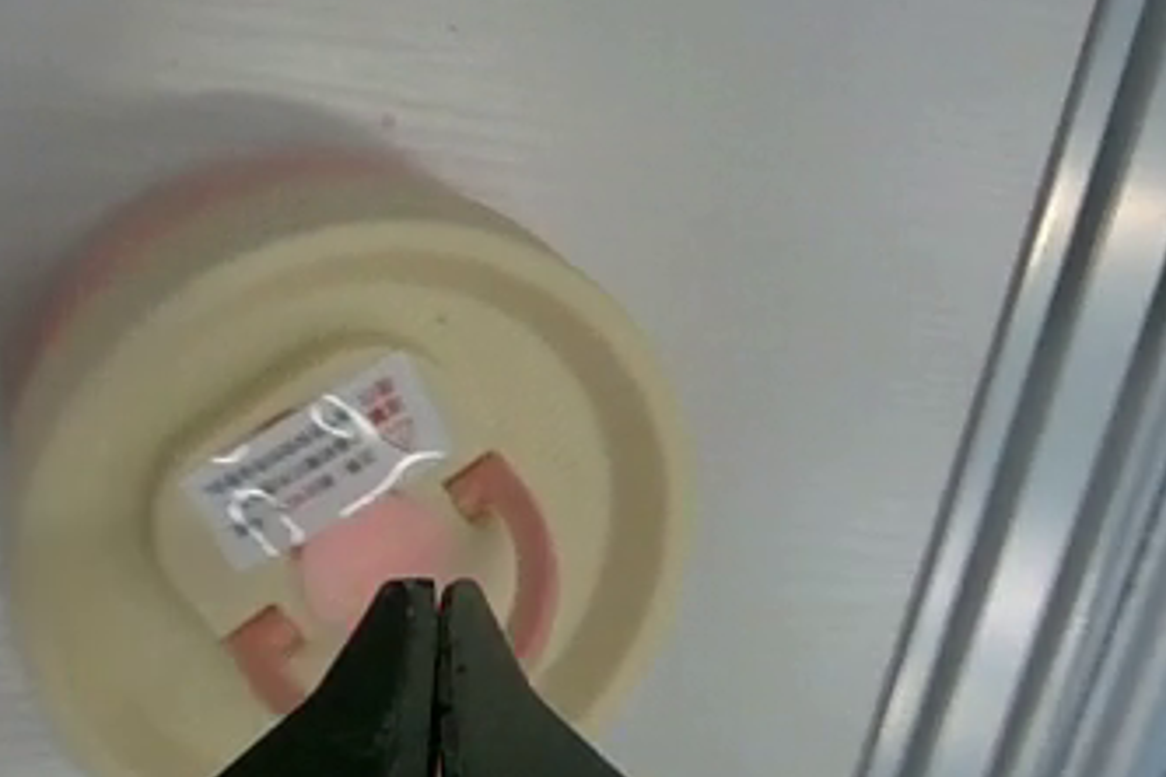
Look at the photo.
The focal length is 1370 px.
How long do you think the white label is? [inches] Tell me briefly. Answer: Approximately 1.5 inches.
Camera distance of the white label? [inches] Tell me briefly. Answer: It's roughly 8.2 inches from the lens.
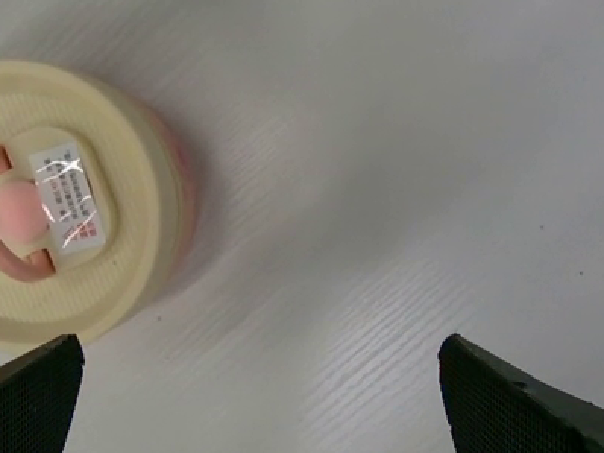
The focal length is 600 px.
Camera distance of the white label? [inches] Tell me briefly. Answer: It's roughly 9.0 inches from the lens.
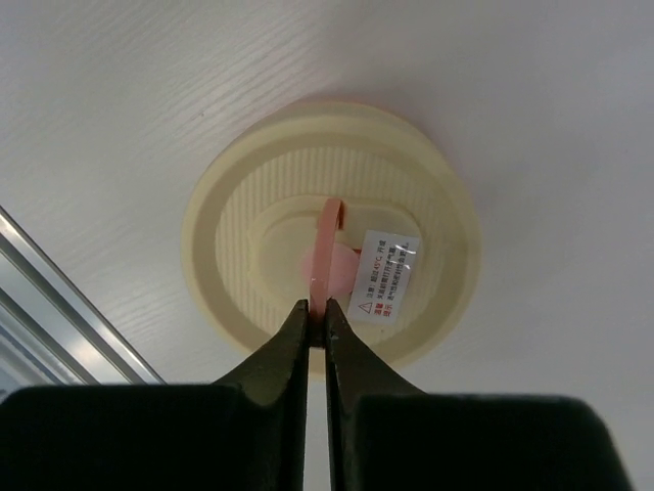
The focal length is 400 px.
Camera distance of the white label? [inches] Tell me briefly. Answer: It's roughly 5.9 inches from the lens.
